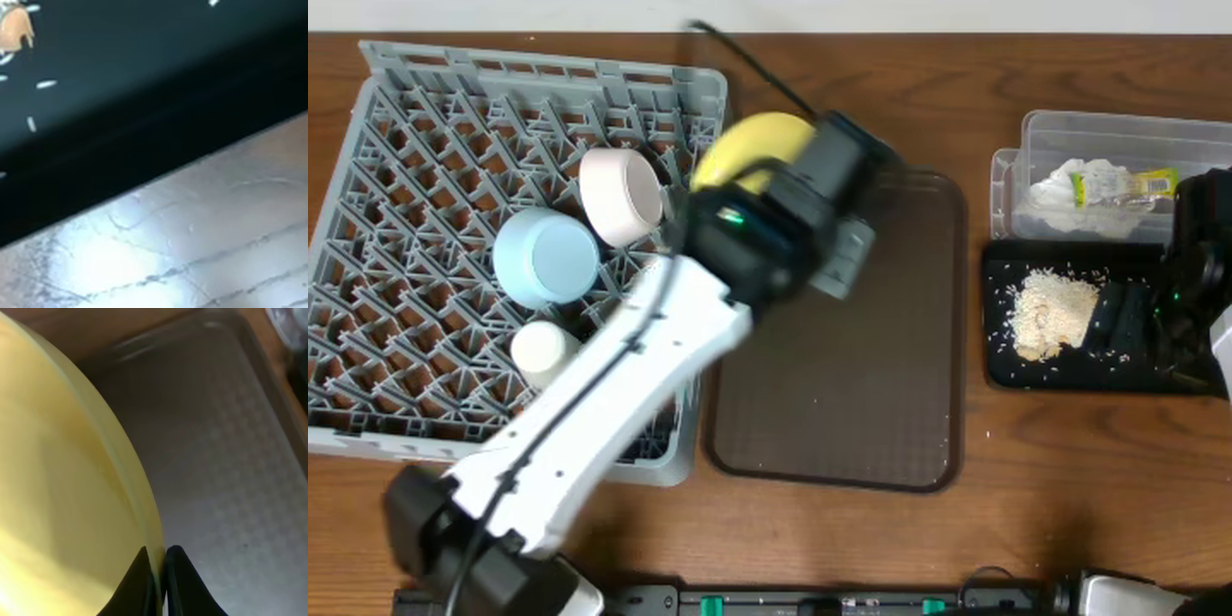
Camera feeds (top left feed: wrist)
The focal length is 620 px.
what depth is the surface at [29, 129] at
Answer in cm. 23.7 cm
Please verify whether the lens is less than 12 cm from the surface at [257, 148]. no
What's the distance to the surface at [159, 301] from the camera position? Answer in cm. 26.4 cm
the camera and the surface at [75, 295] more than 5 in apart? yes
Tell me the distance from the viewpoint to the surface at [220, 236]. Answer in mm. 254 mm
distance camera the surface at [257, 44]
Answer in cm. 22.7 cm
